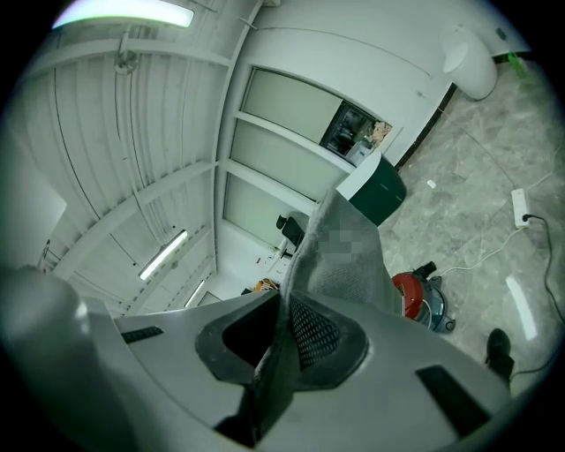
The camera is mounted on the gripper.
Query: Give the 3D distance separating the surface at (353, 145) and the surface at (397, 285). In metres, please. Answer in JSON.
Result: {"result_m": 1.96}
Query: How far away does the surface at (263, 179) sit from the point where this was shot (metres)? Answer in JSON.
Result: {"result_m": 2.32}
Query: the surface at (178, 268) further from lens than the surface at (353, 145)
Answer in JSON.
Result: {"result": true}
Query: What's the distance between the surface at (248, 283) and the surface at (178, 268) (metres)? Answer in JSON.
Result: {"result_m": 3.03}
Query: Can you measure the surface at (179, 164) to the surface at (277, 231) (metres)? Answer in JSON.
Result: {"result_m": 2.40}
Query: When you look at this picture and think about how far things are from the camera, which would you say is nearer, the surface at (179, 164) or the surface at (277, 231)? Answer in JSON.
Result: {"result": "surface at (179, 164)"}
Query: From the camera's point of view, is the surface at (248, 283) more than 4 m away? Answer in JSON.
Result: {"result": true}
